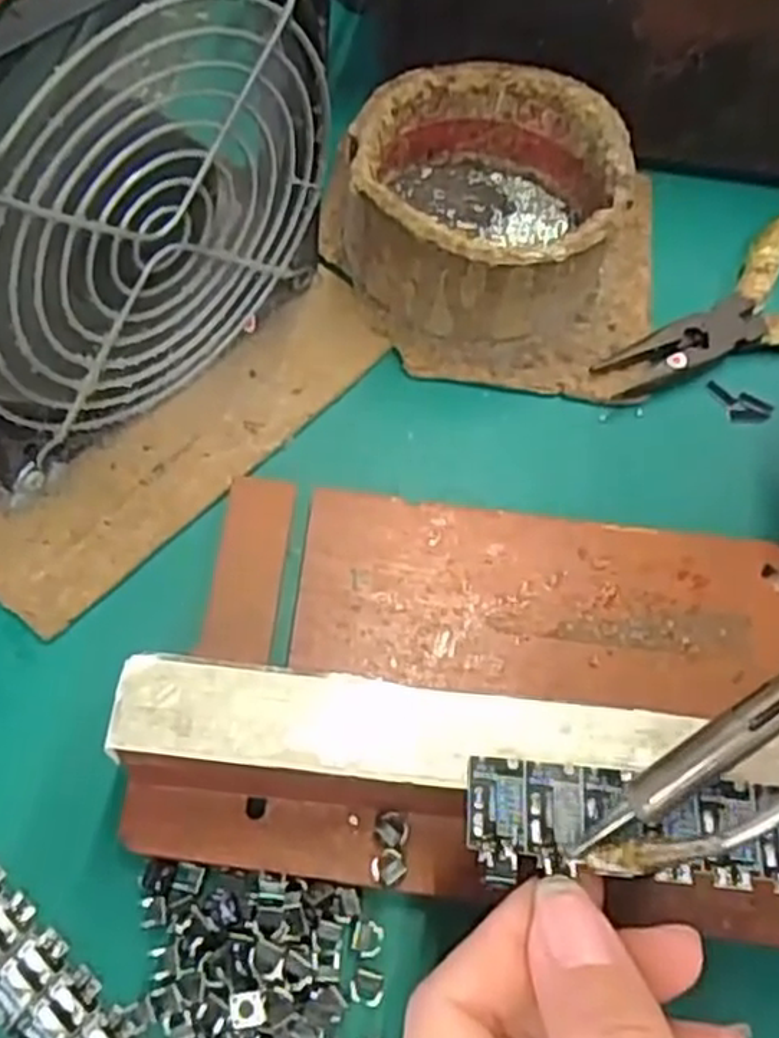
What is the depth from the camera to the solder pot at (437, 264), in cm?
27.9
